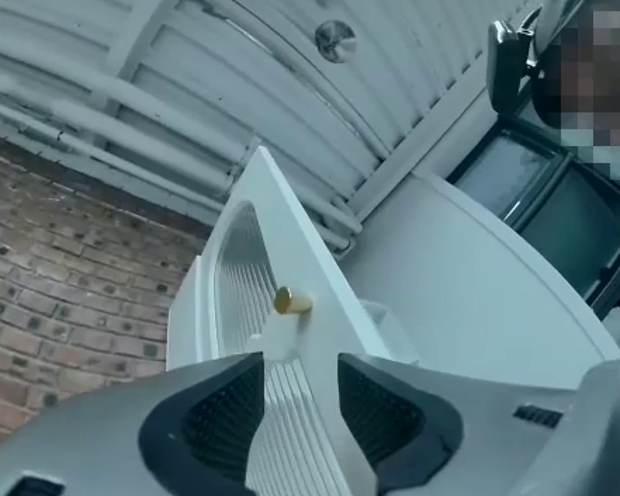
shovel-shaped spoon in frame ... no
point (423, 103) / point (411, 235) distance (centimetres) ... 112
